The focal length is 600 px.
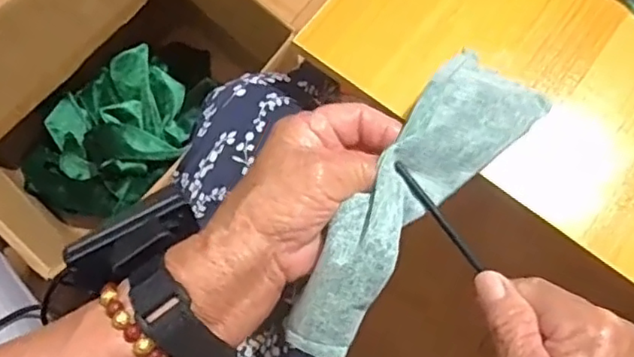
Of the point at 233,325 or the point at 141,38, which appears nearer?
the point at 233,325

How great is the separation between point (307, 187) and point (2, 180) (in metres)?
0.570

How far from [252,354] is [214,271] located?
14.1 centimetres

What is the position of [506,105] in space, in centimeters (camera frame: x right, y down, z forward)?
(10.5, -4.1, 33.6)

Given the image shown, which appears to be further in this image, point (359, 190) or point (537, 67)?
point (537, 67)

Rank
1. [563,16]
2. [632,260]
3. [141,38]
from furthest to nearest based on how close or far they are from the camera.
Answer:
[141,38] > [563,16] > [632,260]

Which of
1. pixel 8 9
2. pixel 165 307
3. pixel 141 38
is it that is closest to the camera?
pixel 165 307

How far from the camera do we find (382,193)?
31.8cm

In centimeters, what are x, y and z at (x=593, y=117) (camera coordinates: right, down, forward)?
(16.9, -3.7, 37.1)

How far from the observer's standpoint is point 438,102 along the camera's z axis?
1.076ft

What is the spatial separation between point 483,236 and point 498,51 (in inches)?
17.22

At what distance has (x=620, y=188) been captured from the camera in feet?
1.185

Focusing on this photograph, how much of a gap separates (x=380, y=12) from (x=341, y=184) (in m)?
0.137

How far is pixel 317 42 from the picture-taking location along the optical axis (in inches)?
15.03

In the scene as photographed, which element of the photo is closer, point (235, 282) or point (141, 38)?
point (235, 282)

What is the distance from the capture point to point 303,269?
0.327 m

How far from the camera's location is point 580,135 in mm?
370

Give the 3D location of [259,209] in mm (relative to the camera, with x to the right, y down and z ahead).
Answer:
(-29, 16, 304)

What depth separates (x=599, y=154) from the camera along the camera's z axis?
366mm

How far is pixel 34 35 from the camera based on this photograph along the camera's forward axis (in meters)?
0.681

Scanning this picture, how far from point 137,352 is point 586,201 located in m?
0.265

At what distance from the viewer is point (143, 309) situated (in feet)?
0.963

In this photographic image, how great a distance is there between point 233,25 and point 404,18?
1.598 feet
